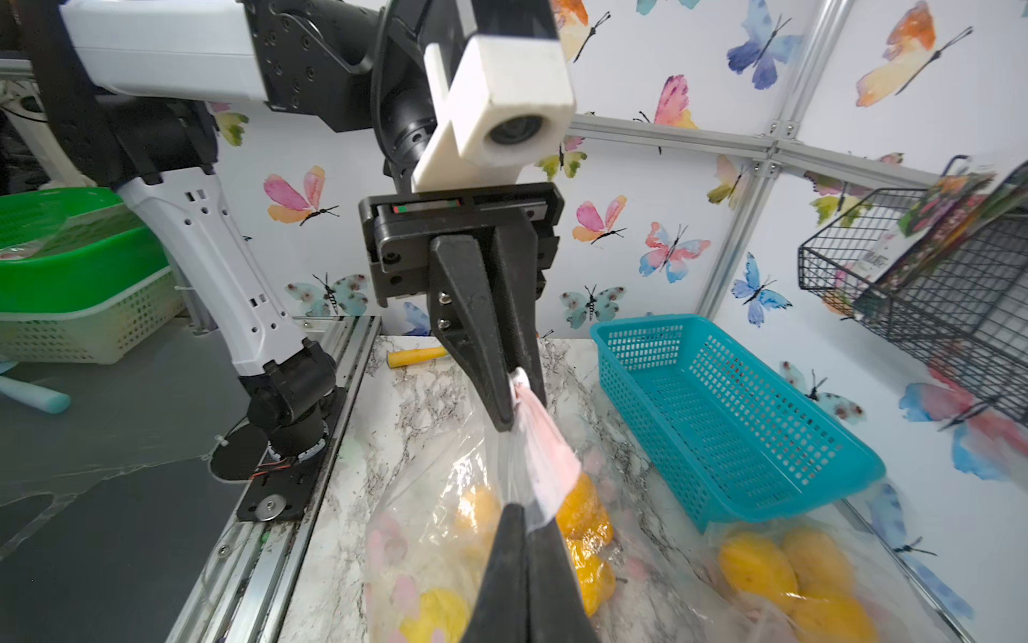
Tell me the distance from the viewpoint to the teal basket @ column 755, row 458. Roughly is fine.
56cm.
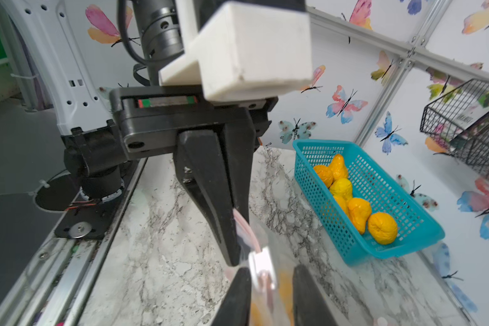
Tell me the distance from the viewpoint to the teal basket @ column 376, row 187. Roughly is fine.
62cm.
